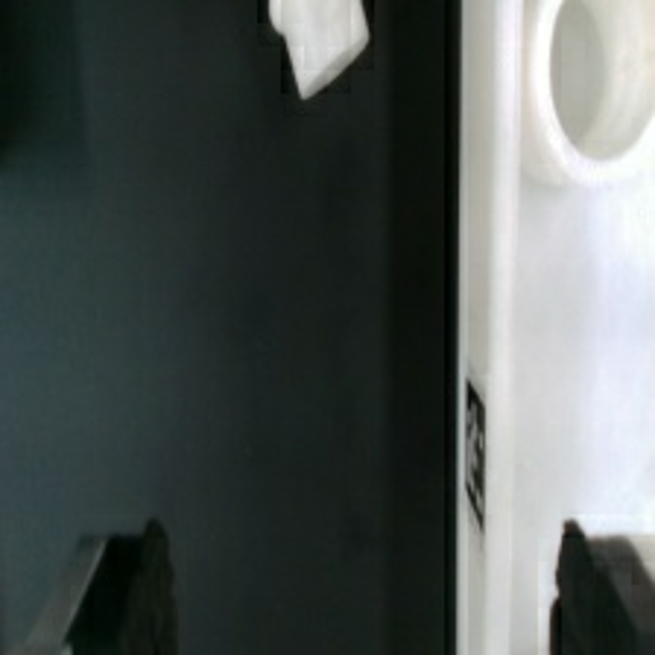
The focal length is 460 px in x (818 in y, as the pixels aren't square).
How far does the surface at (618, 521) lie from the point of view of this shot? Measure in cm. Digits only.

14.6

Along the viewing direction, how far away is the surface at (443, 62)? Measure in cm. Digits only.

13.6

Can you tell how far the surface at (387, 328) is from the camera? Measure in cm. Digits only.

14.5

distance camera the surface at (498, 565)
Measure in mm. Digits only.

121

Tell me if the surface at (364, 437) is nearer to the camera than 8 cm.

No.

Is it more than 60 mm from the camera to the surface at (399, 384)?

Yes.

